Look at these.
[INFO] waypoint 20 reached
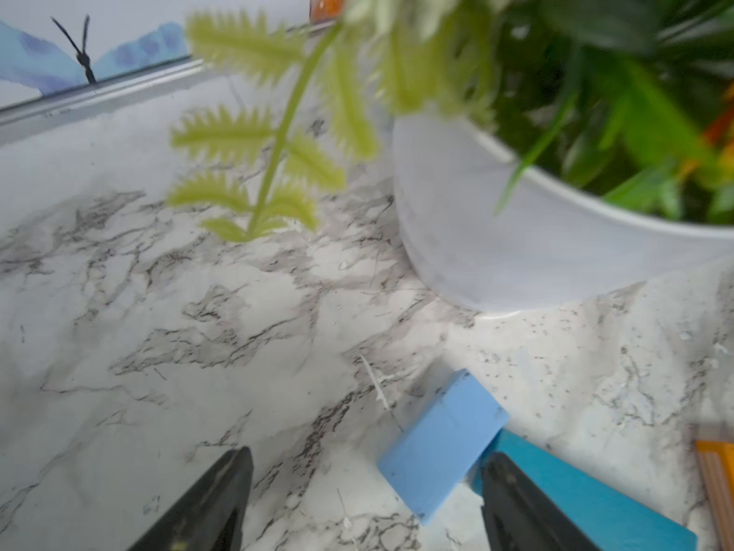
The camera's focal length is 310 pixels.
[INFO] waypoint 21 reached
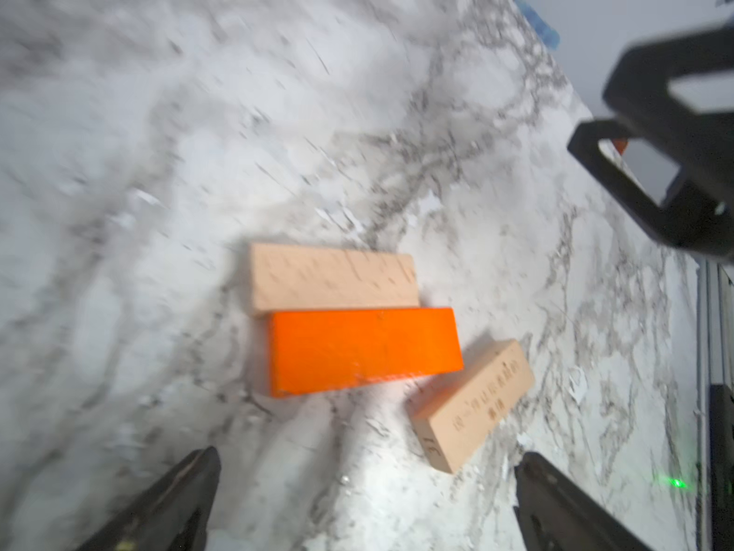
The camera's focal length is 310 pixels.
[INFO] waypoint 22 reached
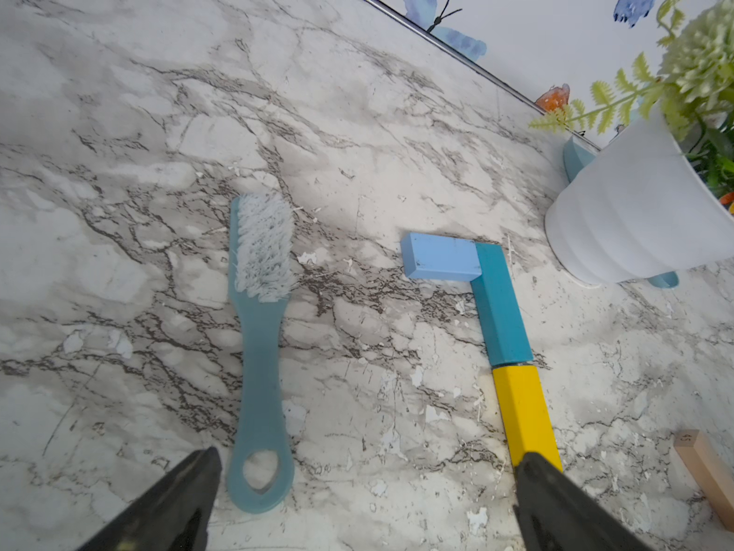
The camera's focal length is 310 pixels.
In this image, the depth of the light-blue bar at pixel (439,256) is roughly 0.23m.
